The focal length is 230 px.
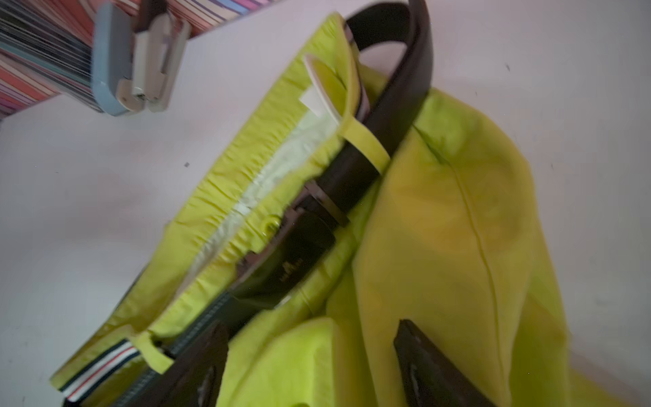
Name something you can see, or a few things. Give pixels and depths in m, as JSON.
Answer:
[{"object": "long black leather-like belt", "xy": [386, 105], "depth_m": 0.149}]

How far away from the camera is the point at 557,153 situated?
0.183 m

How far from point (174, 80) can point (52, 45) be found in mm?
145

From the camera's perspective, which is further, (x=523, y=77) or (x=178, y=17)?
(x=178, y=17)

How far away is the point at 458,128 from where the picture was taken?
0.527 feet

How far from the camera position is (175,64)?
1.155 feet

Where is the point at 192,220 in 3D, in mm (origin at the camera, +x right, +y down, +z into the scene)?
(-129, 17, 239)

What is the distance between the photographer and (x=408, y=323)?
0.302 ft

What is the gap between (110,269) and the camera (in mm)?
300

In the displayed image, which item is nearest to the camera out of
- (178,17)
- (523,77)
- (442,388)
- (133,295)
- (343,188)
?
(442,388)

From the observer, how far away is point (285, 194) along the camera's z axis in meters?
0.169

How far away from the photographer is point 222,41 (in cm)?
34.7

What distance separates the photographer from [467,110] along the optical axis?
156mm

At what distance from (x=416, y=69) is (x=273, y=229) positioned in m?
0.147

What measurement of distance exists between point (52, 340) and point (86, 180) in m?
0.214

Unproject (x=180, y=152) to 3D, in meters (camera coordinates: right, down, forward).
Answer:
(-0.188, -0.066, 0.317)

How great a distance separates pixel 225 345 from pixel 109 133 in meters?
0.450

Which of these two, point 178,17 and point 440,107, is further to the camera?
point 178,17
